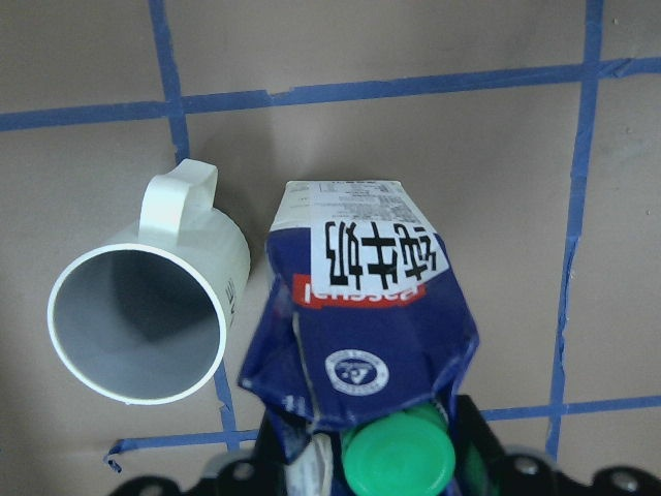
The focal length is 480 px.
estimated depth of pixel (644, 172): 30.1cm.
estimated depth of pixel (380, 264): 18.2cm.
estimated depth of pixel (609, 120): 29.0cm.
